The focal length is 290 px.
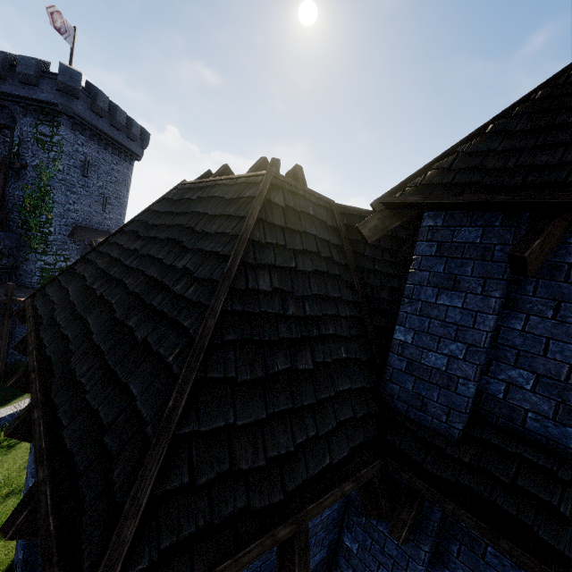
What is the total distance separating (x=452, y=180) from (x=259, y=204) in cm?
222

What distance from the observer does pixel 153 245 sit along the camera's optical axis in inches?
176

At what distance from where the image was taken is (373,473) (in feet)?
10.1

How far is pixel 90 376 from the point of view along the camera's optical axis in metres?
2.85

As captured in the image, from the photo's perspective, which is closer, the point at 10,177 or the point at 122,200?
the point at 10,177

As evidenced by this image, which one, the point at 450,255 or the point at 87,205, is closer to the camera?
the point at 450,255

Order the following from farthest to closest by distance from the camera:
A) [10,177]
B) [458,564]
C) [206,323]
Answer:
[10,177] → [458,564] → [206,323]

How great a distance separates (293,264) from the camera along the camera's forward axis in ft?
11.5

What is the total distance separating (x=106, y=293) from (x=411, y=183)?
4.37 m

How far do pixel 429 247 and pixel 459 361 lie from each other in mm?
1359

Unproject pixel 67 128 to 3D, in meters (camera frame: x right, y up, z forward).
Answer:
(-17.23, 12.44, 22.55)

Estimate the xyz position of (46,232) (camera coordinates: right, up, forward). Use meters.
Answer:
(-19.16, 4.26, 22.92)

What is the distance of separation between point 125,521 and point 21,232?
98.2ft

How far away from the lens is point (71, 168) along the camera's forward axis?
23.8 meters

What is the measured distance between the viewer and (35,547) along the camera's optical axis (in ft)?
16.9

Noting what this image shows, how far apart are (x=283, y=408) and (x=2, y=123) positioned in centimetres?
3314

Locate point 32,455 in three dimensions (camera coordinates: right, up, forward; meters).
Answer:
(-4.82, -3.22, 5.44)

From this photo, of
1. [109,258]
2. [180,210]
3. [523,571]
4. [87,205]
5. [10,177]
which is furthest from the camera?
[87,205]

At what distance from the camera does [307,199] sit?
4.34 metres

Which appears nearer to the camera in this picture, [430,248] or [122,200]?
[430,248]

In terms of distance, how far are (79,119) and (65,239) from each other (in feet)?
32.2

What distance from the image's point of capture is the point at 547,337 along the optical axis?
2.81 meters

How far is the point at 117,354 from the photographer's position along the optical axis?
2.86 meters
